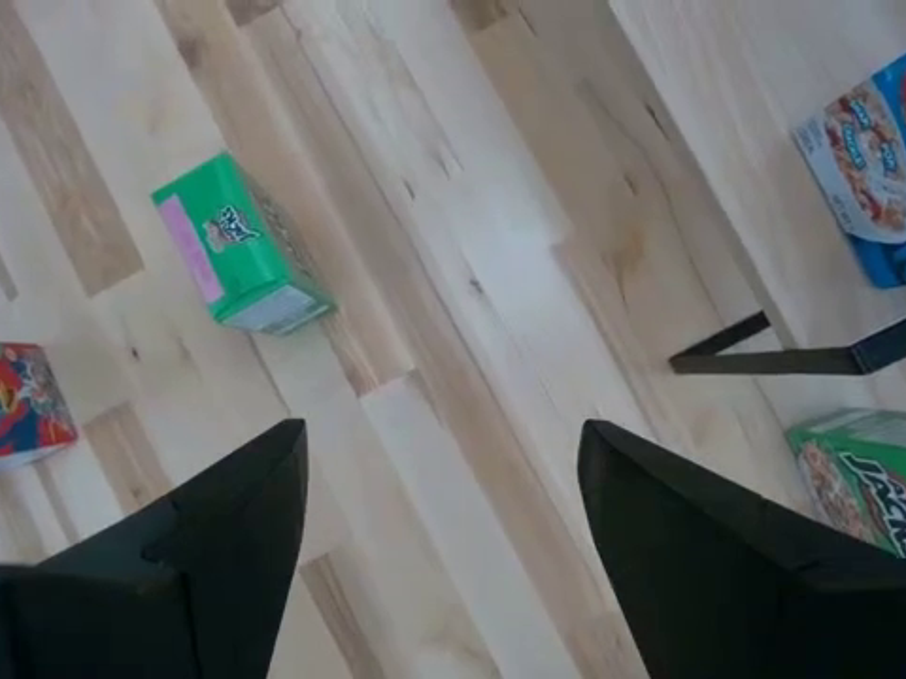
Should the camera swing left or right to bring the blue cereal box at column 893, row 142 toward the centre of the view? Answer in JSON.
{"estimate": "right"}
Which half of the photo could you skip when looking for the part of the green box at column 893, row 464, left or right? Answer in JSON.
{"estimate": "left"}
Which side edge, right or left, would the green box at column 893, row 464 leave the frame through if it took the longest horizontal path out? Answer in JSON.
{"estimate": "left"}
